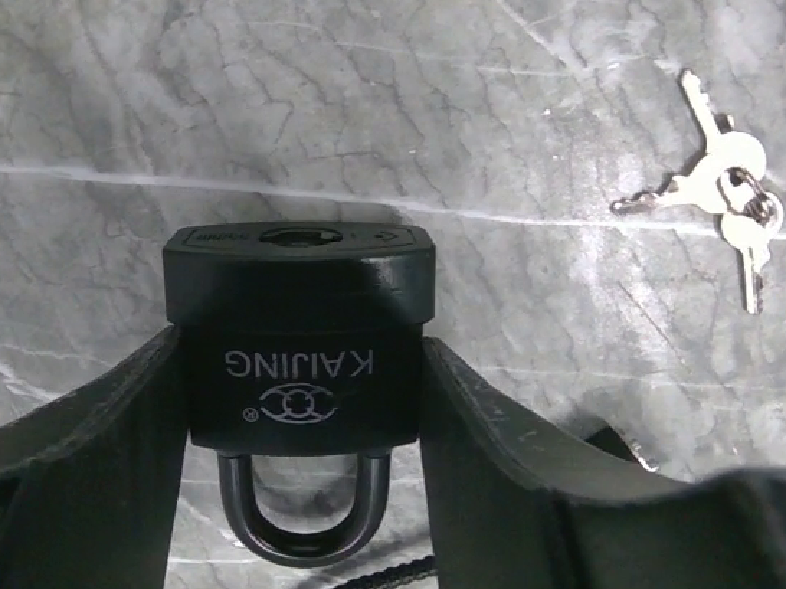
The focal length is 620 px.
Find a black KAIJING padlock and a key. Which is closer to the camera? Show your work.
Black KAIJING padlock: at (298, 298), depth ≈ 12.2 cm
Key: at (752, 235), depth ≈ 15.5 cm
Comparison: 12.2 < 15.5
Answer: black KAIJING padlock
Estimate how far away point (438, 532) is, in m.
0.118
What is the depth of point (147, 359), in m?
0.119
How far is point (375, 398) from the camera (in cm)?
13.0
